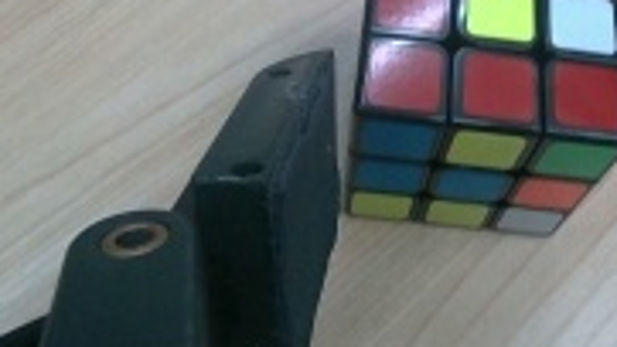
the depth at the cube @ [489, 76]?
The camera is 0.144 m from the cube @ [489, 76].

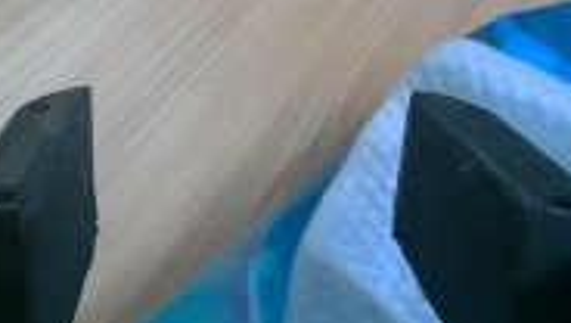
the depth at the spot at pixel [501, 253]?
The camera is 0.082 m from the spot at pixel [501, 253].

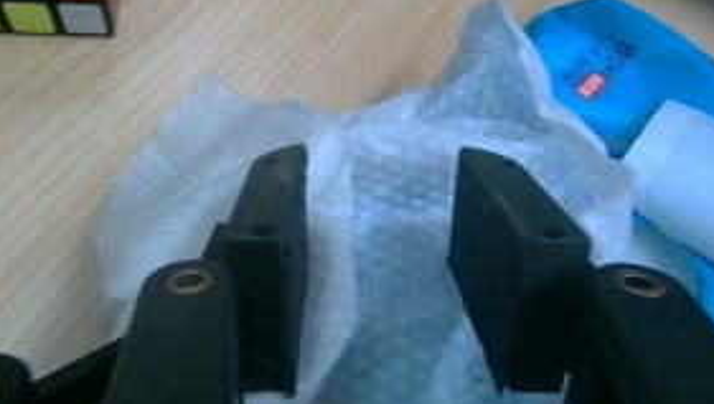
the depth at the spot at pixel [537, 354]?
The camera is 0.080 m from the spot at pixel [537, 354].

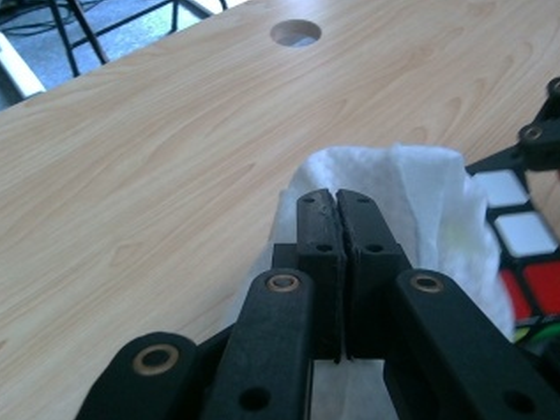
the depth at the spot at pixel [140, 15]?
The camera is 1.485 m from the spot at pixel [140, 15].

